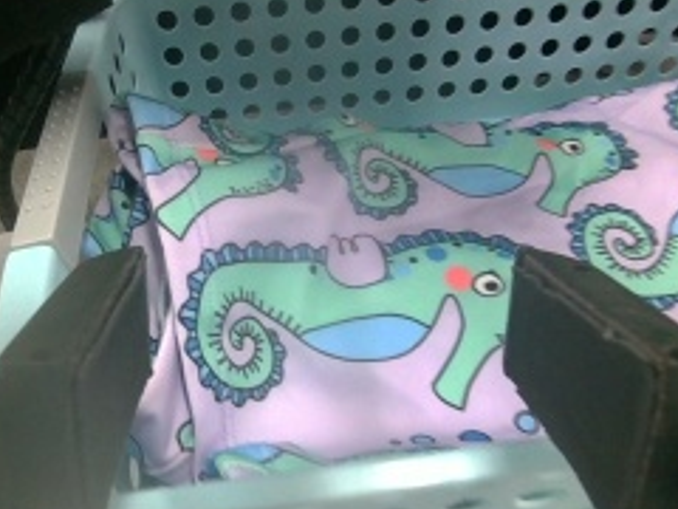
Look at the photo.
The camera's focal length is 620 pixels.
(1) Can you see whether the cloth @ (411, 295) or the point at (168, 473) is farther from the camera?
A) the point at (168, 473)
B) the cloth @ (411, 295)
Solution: B) the cloth @ (411, 295)
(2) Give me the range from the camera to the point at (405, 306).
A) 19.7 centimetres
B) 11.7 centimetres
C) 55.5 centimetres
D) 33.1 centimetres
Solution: A) 19.7 centimetres
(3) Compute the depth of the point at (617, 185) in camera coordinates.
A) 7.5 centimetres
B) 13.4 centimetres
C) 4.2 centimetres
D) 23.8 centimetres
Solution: D) 23.8 centimetres
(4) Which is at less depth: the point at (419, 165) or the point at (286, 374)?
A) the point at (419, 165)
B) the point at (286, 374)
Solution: B) the point at (286, 374)
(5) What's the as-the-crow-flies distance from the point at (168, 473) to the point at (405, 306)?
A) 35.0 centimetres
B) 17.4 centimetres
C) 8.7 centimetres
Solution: C) 8.7 centimetres
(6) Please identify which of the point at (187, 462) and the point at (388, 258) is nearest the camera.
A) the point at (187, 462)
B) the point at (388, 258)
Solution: A) the point at (187, 462)
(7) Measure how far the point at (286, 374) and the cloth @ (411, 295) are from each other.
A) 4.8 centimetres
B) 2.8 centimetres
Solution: A) 4.8 centimetres
